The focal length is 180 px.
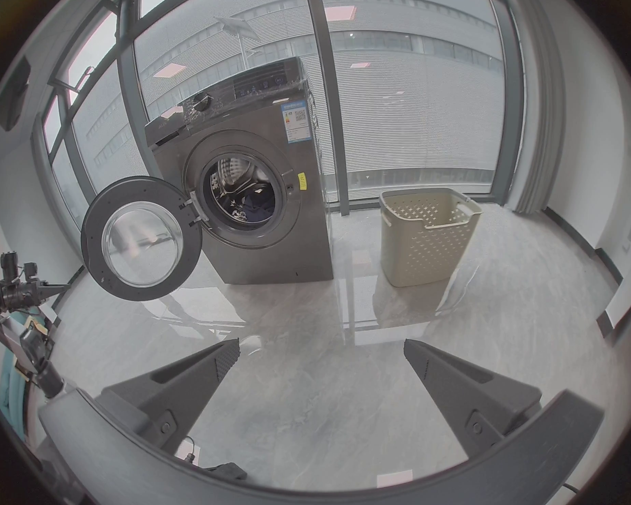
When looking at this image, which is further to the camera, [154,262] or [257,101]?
[154,262]

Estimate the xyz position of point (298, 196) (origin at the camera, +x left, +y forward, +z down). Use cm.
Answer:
(5.6, 56.4, -18.3)

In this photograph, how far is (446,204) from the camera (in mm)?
691

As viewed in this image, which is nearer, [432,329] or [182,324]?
[432,329]

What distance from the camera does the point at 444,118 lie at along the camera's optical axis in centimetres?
88.9

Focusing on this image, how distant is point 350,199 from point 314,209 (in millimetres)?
868

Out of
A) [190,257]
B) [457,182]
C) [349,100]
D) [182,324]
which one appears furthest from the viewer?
[457,182]

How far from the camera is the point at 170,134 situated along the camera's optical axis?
0.410m

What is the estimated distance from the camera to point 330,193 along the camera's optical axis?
1.238m

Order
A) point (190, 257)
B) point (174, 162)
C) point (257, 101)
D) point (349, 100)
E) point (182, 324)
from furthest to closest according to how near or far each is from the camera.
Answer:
point (349, 100) → point (182, 324) → point (190, 257) → point (174, 162) → point (257, 101)

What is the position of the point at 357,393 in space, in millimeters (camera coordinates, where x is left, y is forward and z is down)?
(-129, 449, 437)

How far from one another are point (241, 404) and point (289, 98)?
0.938 metres

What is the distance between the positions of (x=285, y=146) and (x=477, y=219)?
2.330 ft

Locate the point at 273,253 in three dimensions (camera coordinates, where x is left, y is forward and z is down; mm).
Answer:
(176, 731, 5)

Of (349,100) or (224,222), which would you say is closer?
(224,222)

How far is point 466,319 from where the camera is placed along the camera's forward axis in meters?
0.539

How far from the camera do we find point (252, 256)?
750mm

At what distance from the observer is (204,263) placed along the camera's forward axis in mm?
1117

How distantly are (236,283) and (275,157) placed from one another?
0.676 meters

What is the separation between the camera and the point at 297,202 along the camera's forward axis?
0.578m

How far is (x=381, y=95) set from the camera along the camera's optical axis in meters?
0.859

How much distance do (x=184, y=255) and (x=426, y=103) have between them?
1643 millimetres

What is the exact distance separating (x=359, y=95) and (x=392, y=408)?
1.533 metres
